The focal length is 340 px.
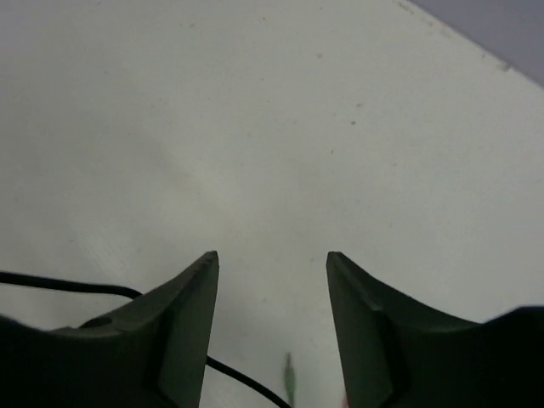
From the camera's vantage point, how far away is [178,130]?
1.317 ft

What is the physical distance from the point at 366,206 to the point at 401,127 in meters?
0.111

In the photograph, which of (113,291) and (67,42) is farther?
(67,42)

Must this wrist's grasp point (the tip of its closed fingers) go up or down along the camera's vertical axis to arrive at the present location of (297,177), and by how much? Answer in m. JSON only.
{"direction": "up", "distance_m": 0.056}

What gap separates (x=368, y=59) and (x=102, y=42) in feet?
1.172

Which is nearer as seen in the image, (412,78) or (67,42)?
(412,78)

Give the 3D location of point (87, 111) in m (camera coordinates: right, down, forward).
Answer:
(-0.236, -0.118, 0.413)

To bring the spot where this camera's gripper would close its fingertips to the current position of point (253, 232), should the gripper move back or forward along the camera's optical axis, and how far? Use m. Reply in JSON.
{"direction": "forward", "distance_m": 0.210}

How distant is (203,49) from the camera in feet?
1.446

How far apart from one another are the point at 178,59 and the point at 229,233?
248mm

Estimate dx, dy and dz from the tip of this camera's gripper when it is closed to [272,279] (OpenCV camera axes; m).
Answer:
(-0.002, 0.051, 0.194)

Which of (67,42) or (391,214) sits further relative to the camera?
(67,42)

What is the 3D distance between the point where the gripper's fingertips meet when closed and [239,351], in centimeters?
21.1

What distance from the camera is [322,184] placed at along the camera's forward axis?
375mm

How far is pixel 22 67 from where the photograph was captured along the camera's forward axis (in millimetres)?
437

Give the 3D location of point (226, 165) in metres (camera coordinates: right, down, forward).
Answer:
(-0.057, -0.047, 0.385)

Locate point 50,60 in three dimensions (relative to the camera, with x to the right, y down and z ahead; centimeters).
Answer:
(-30.1, -19.4, 44.0)

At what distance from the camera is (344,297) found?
11.6 cm

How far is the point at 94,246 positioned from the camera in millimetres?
358

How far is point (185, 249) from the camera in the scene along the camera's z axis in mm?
354

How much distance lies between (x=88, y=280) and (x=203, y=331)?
286 mm

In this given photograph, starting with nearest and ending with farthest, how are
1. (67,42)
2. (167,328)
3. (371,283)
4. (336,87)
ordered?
(167,328) < (371,283) < (336,87) < (67,42)

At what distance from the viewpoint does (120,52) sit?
1.452 ft

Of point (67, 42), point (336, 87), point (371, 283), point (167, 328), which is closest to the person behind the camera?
point (167, 328)

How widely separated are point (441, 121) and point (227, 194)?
0.881ft

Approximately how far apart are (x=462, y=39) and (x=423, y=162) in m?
0.196

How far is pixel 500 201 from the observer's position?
364 mm
